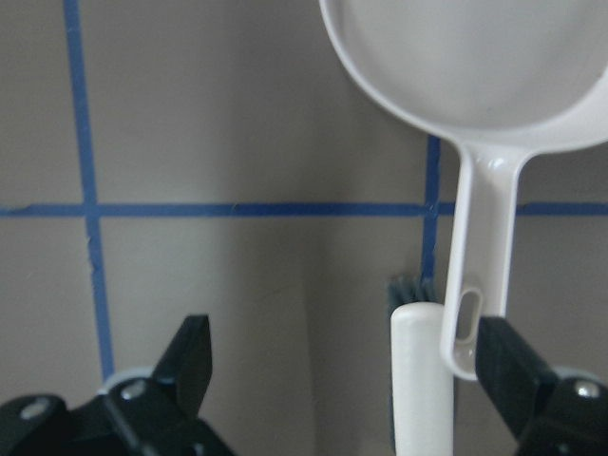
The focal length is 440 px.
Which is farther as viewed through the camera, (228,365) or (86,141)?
(228,365)

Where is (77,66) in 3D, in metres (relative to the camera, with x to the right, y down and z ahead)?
(-0.150, -0.105, 0.286)

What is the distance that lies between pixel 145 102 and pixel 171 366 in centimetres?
22.9

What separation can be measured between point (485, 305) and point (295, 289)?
126 millimetres

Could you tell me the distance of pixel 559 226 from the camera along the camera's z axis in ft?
1.024

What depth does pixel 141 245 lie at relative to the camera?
30.4cm

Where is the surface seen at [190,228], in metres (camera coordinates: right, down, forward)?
(-0.081, 0.001, 0.304)

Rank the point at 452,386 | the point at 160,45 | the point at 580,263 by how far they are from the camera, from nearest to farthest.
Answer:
the point at 452,386, the point at 160,45, the point at 580,263

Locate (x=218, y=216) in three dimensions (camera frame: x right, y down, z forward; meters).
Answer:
(-0.062, -0.008, 0.303)

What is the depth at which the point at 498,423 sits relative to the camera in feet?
1.071

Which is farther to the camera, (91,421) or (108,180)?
(108,180)

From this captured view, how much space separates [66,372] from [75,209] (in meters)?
0.118

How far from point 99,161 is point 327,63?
16.6cm

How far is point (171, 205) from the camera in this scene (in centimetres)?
30.1

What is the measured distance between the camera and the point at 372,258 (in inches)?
12.20

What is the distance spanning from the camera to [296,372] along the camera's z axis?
12.53 inches

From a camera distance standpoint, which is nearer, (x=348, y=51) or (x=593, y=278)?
(x=348, y=51)

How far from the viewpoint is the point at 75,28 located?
282 mm

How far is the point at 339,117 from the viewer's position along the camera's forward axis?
0.977 ft

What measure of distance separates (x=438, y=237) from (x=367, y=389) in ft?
0.400

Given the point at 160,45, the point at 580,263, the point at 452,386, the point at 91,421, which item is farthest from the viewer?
the point at 580,263

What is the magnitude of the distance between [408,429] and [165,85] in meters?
0.268

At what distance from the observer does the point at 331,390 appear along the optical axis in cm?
32.0
